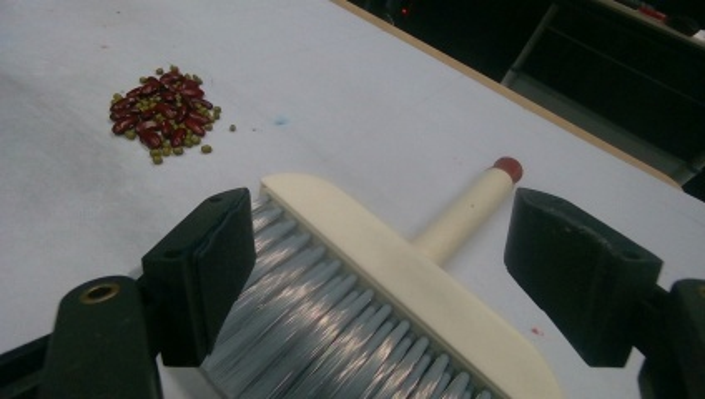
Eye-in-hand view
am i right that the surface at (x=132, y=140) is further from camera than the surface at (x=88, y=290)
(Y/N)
Y
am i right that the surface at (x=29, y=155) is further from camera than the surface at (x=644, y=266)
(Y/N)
Y
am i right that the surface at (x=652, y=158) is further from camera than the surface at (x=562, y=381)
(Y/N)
Y
